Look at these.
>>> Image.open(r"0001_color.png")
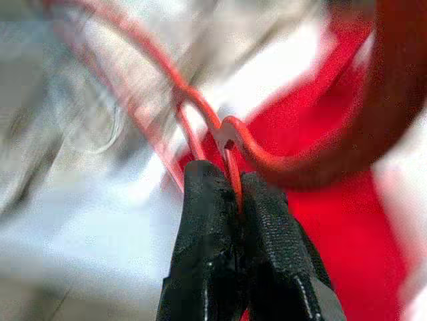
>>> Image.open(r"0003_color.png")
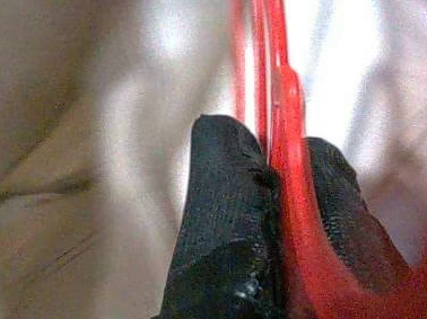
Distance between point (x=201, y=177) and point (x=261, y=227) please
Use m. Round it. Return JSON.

{"result_m": 0.01}

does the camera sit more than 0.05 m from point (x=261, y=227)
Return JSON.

{"result": true}

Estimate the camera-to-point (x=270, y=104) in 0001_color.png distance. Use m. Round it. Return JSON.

{"result_m": 0.26}

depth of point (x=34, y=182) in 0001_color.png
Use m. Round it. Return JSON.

{"result_m": 0.27}

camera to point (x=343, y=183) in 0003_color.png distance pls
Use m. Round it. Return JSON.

{"result_m": 0.07}

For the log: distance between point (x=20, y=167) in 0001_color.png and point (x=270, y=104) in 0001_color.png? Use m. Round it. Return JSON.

{"result_m": 0.25}

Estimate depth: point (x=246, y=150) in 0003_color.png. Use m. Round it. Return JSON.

{"result_m": 0.07}

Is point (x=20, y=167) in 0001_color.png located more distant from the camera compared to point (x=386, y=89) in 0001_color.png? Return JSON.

{"result": true}

